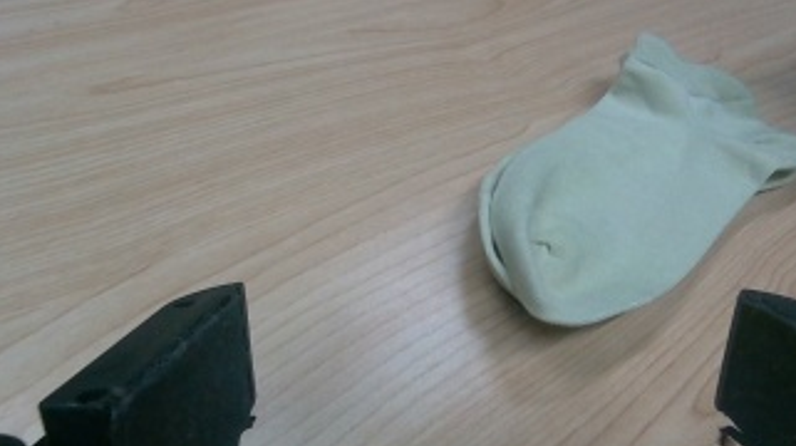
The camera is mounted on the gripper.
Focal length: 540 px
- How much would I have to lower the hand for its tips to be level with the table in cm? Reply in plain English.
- The drop is 4.7 centimetres.
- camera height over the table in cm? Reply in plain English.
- It's 14.0 centimetres up.
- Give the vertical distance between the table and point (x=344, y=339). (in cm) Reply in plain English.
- Its height is 0.0 centimetres.
